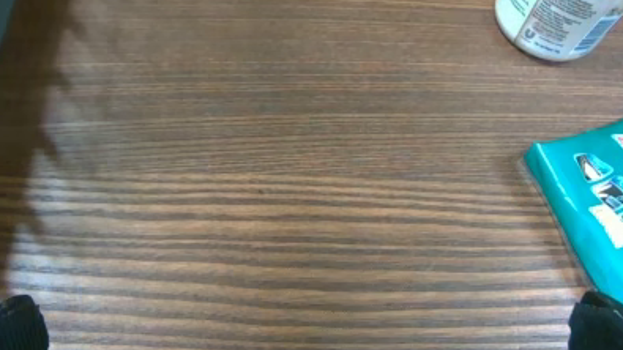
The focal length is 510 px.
The distance from the camera to the spot at column 336, row 229 is 23.9 centimeters.
Of the two, the spot at column 581, row 139 and the spot at column 98, row 259, the farther is the spot at column 581, row 139.
Between the spot at column 611, row 152 and the spot at column 142, row 289, the one lying at greater depth is the spot at column 611, row 152.
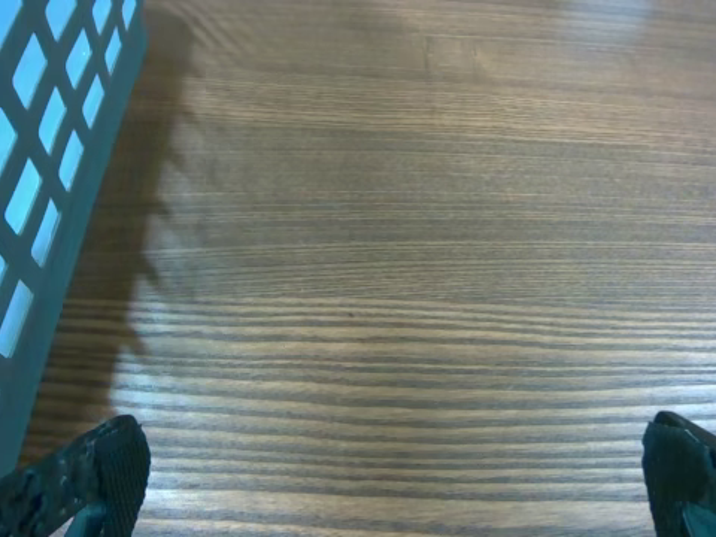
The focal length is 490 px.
The distance from the camera to the spot at column 388, row 366 is 23.0 centimeters.
Of the two, the spot at column 237, row 158 and the spot at column 554, row 393, the farther is the spot at column 237, row 158.
Between the spot at column 688, row 470 and the spot at column 151, row 364, the one lying at greater depth is the spot at column 151, row 364.
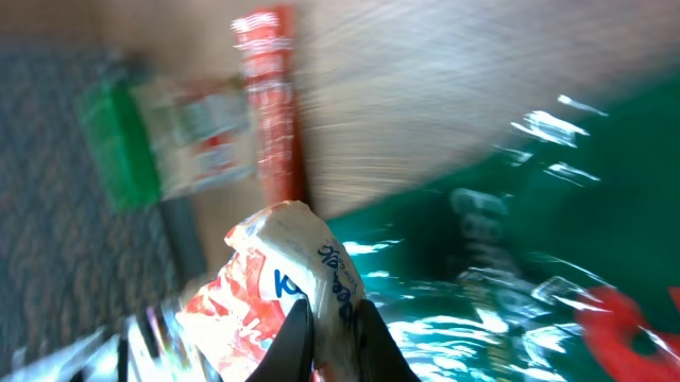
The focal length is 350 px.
The distance from the camera to the spot at column 531, row 28 is 8.2 centimeters.
Of the two, the spot at column 80, row 155 and the spot at column 553, row 65, the farther is the spot at column 80, row 155.
Between the spot at column 43, row 44 and the spot at column 164, row 249, the one lying at greater depth is the spot at column 164, row 249.
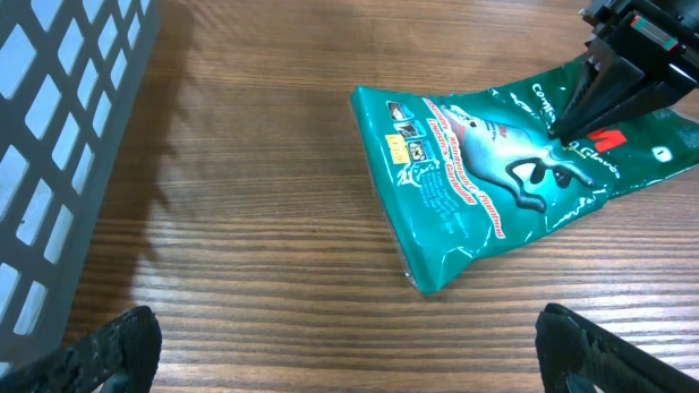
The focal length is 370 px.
The distance from the camera to the spot at column 521, row 318 is 23.0 centimeters.
Between the spot at column 273, row 345 and the spot at column 487, row 147, the one lying at greater depth is the spot at column 487, row 147.
